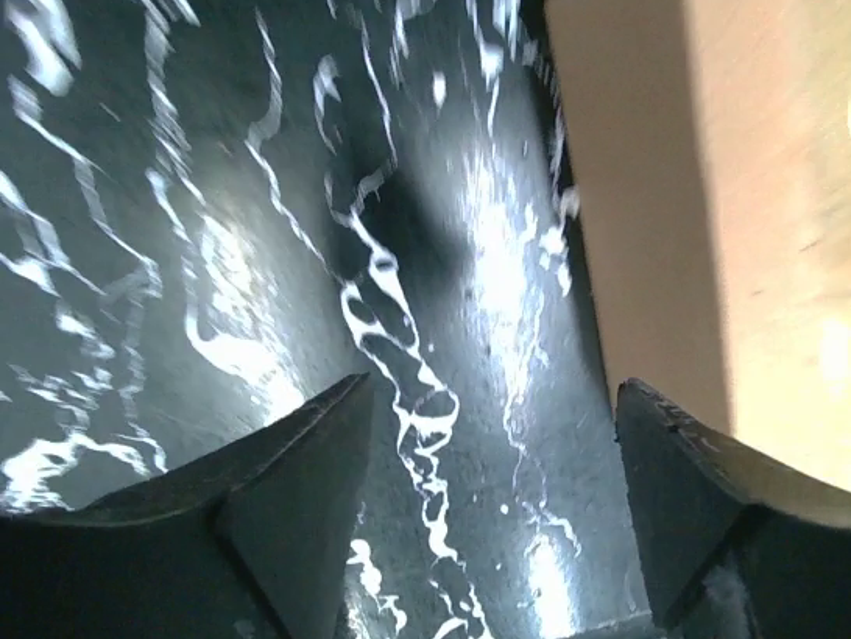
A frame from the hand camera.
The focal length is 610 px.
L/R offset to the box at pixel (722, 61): Right 5.3 cm.
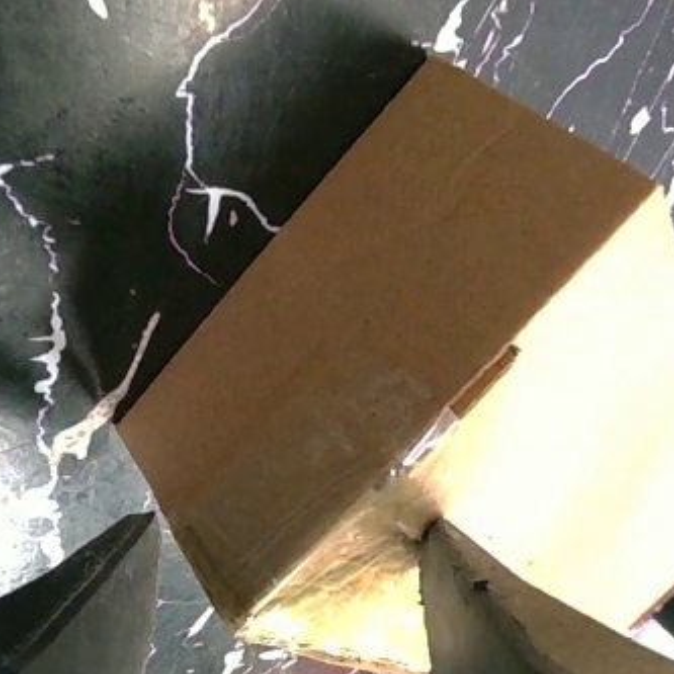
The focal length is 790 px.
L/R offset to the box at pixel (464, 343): Right 2.7 cm.
